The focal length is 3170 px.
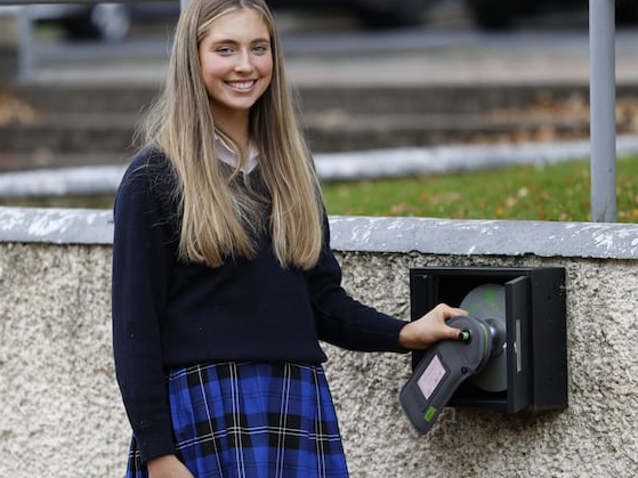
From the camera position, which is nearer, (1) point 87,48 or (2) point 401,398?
(2) point 401,398

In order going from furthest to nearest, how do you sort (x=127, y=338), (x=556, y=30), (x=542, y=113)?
(x=556, y=30) > (x=542, y=113) > (x=127, y=338)

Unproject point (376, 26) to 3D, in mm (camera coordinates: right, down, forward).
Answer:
(606, -2255, 33651)

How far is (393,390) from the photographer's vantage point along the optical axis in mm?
7171

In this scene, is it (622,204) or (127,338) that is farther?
(622,204)

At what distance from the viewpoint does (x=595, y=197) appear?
6.96 meters

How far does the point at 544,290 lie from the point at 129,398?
1023 mm

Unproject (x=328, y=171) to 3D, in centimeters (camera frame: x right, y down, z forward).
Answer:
(4, -30, 1430)

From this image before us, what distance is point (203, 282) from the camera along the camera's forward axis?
6.14 m

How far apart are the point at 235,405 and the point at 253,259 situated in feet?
0.96

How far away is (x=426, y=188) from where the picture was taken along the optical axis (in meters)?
11.8

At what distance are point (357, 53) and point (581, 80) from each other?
24.9 ft

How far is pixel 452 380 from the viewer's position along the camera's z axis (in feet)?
20.8

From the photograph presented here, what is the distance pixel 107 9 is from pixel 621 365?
2589cm

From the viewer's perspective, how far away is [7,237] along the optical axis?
795 centimetres

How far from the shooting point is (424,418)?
6.43 m

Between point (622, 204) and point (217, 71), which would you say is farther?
point (622, 204)

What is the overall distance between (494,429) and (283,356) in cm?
91

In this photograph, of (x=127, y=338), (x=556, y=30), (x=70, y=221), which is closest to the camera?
(x=127, y=338)

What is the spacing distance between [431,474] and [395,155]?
7.59 m

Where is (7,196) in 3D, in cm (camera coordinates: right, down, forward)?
(-135, -18, 1376)

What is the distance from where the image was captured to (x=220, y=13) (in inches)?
243

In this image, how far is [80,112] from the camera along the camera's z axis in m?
20.2
